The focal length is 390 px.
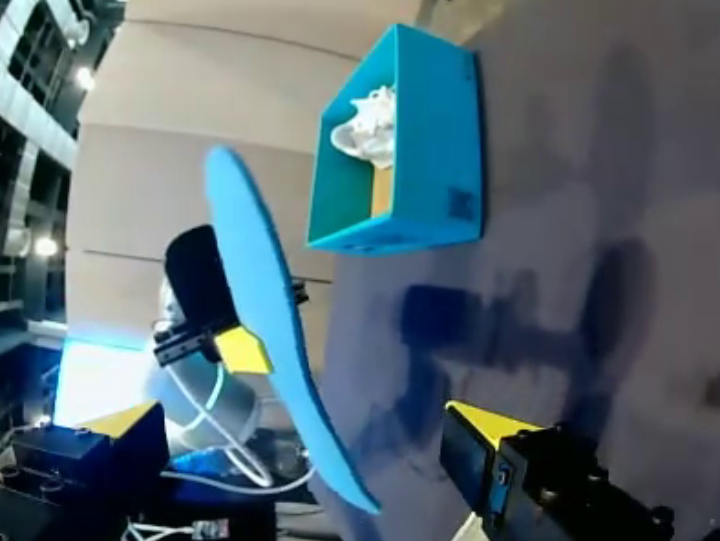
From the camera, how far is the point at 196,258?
292mm

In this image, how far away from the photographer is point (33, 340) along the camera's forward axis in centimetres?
424.5

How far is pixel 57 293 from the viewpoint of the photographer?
4.73 m

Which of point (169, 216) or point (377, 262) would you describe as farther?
point (169, 216)

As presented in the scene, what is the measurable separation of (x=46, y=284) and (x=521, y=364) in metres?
6.61

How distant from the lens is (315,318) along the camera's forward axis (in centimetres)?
217.3

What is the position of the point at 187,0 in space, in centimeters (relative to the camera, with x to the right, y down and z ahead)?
(-93.1, -157.0, 165.0)

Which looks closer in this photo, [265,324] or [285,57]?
[265,324]

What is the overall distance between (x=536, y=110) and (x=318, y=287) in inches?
71.26

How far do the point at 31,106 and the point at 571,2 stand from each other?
19.096ft

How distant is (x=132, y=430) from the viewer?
0.08m

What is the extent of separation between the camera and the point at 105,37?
405.4 centimetres

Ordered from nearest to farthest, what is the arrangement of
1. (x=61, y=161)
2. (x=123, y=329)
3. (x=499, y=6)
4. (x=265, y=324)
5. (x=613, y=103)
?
(x=265, y=324) → (x=613, y=103) → (x=499, y=6) → (x=123, y=329) → (x=61, y=161)

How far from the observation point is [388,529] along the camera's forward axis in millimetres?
578

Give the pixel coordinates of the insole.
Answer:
(280, 350)

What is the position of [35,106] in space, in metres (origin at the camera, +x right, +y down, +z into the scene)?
(-4.291, -2.274, 3.466)

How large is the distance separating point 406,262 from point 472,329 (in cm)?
21.6

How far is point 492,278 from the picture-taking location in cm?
47.3
